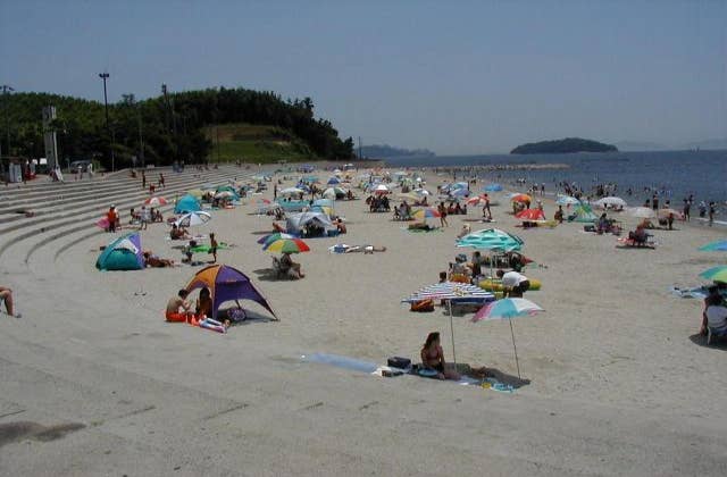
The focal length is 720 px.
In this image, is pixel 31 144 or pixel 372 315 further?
pixel 31 144

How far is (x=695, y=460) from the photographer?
18.2 feet

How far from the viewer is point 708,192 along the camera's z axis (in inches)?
2611

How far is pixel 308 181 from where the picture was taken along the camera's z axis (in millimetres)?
58500

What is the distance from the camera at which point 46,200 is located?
28.5 metres

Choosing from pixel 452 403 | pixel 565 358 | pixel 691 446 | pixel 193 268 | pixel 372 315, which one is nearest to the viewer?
pixel 691 446

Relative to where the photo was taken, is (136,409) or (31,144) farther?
(31,144)

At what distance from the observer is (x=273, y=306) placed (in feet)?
48.3

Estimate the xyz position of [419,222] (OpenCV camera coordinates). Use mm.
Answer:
(2342, -686, 29828)

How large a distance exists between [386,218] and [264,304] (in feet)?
72.6

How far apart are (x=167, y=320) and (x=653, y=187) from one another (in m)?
71.4

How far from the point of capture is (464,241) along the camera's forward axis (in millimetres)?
17422

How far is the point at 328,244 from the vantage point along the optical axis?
2497 centimetres

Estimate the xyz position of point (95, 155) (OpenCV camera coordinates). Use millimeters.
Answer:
(-23109, -7212, 61875)

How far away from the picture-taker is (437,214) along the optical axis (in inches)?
1186

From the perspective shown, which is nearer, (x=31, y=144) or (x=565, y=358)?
(x=565, y=358)

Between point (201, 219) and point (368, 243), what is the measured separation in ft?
19.2

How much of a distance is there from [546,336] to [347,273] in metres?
7.86

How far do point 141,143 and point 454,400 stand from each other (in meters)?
55.9

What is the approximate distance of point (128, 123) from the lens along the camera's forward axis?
70250mm

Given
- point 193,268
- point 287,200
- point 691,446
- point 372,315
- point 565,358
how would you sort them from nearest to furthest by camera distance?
point 691,446, point 565,358, point 372,315, point 193,268, point 287,200

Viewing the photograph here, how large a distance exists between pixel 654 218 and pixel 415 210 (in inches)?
476

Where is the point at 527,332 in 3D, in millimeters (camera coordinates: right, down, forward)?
(2804, 1601, 12234)
